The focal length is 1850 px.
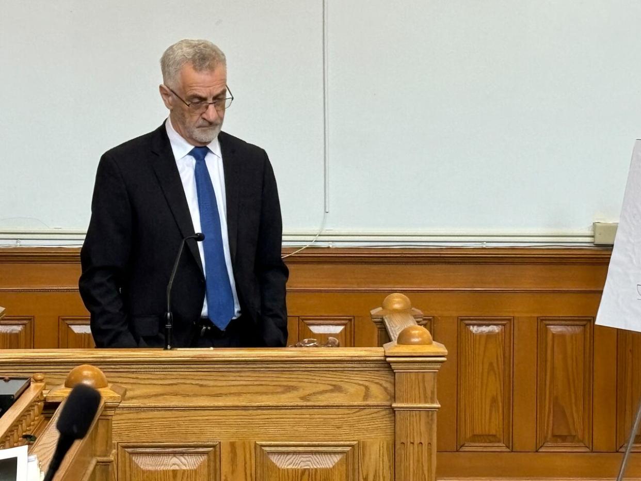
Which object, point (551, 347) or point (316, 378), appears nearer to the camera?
point (316, 378)

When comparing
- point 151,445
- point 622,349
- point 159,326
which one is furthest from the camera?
point 622,349

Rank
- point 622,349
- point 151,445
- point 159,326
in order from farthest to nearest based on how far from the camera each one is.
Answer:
1. point 622,349
2. point 159,326
3. point 151,445

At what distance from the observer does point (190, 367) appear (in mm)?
4875

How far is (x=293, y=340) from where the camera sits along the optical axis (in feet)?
28.5

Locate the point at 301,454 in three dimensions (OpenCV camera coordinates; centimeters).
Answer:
(-5, 56, 487)

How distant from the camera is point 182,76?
5.89 meters

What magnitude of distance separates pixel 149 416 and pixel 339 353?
1.72 feet

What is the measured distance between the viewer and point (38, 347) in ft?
28.7

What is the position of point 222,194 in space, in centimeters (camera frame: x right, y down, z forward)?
(-32, -15, 610)

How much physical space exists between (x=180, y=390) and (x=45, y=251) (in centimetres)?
383

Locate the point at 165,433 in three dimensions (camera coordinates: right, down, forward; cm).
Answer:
(-40, 51, 485)

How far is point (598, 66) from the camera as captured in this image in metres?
8.76

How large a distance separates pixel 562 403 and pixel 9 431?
5.43 m

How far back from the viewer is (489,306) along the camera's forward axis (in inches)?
344

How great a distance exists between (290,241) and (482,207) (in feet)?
3.06

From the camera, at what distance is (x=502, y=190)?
8.82 m

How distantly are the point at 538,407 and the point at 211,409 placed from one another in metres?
4.06

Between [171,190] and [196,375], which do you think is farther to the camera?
[171,190]

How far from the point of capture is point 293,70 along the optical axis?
875cm

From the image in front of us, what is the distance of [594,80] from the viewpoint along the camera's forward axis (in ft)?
28.8

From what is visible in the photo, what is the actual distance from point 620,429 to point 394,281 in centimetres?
127

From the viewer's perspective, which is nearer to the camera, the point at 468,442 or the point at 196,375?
the point at 196,375
